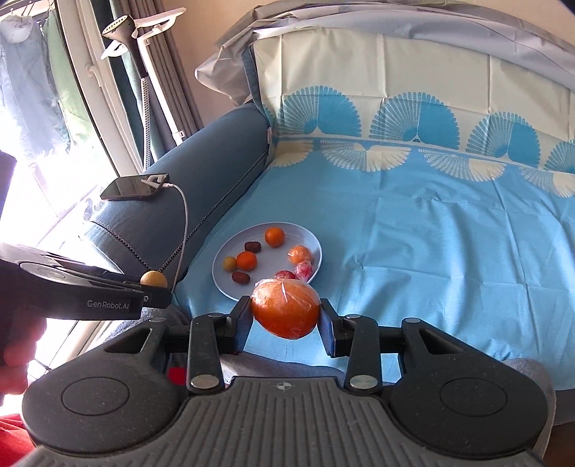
### Find the depth of pixel x=206, y=22. Report lengths in centimetres. Reply in plain English.
Roughly 81.0 cm.

### between pixel x=422, y=386 and pixel x=174, y=193 which is further from camera
Reply in plain English.
That's pixel x=174, y=193.

### Which has the larger distance to the camera, pixel x=291, y=13 or pixel x=151, y=356? Reply in plain English.
Pixel x=291, y=13 is the farther one.

### What depth does the camera see pixel x=423, y=137 at (centimetres)? Reply in plain English.
67.4 cm from the camera.

### Where along the depth axis is pixel x=309, y=22, counting from the camera (centimetres)? Reply in plain English.
Its depth is about 58.8 cm.

